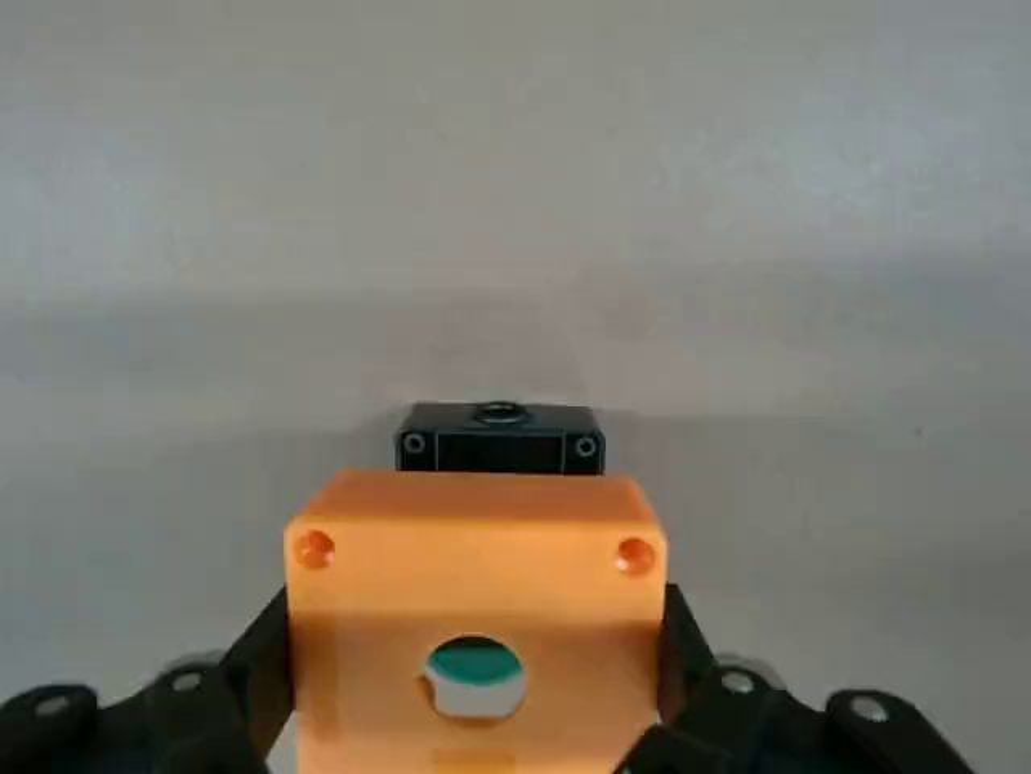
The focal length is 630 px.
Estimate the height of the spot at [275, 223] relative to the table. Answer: It's 0.0cm up.
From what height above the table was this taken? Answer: It's 23.2cm up.
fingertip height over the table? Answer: The tips are 9.2cm up.
